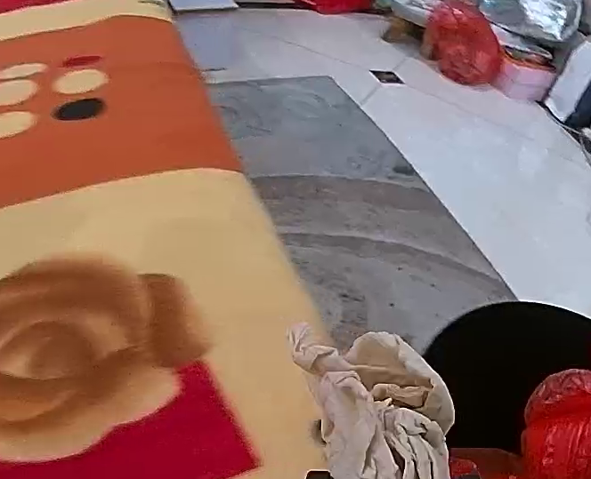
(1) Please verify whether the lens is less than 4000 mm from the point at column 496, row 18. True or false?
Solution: true
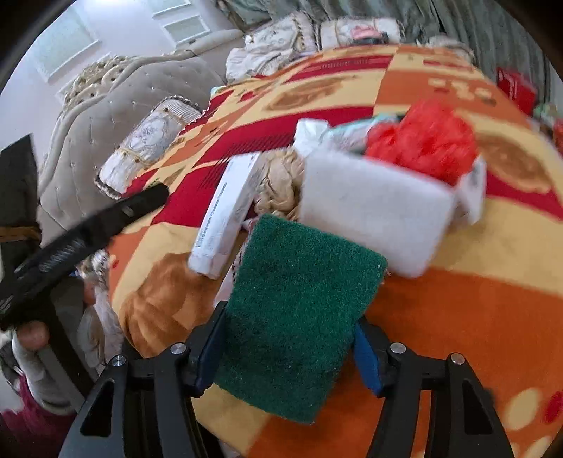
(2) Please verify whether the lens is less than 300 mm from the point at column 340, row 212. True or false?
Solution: true
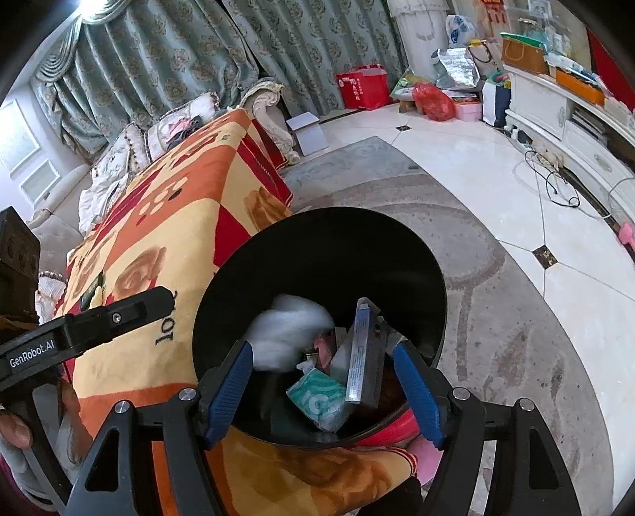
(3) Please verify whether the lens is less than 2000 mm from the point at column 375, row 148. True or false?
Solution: true
